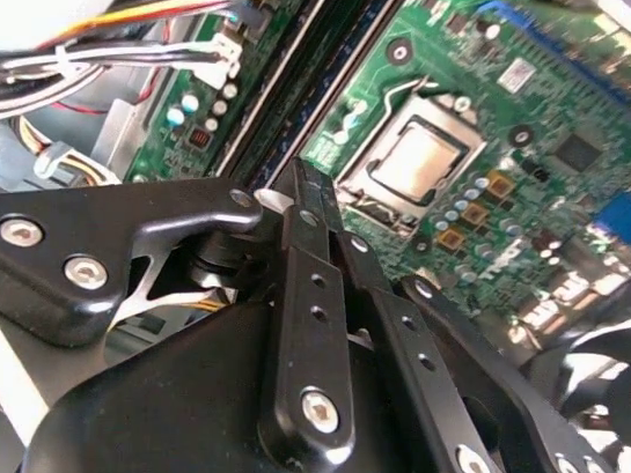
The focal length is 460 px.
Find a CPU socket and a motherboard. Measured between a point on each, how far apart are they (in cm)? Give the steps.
CPU socket: pixel (423, 146), depth ≈ 21.8 cm
Motherboard: pixel (466, 100), depth ≈ 20.9 cm
Offset across the image ≈ 2.6 cm
Depth offset = 21.8 - 20.9 = 0.9 cm
Distance = √(offset across the image² + depth offset²) = √(2.6² + 0.9²) = 2.8 cm
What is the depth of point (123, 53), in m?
0.153
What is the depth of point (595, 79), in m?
0.197
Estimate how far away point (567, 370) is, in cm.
21.4
